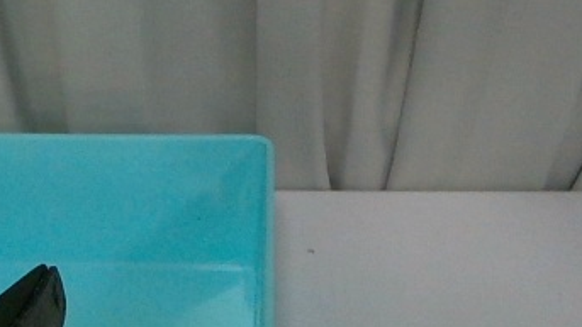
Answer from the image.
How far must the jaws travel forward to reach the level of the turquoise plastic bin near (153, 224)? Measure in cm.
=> About 28.1 centimeters along the axis.
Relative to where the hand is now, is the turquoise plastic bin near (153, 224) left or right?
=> Pretty sure it's left.
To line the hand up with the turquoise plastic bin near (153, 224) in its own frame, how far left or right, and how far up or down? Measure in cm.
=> Shift 8.2 centimeters left and 21.1 centimeters down.
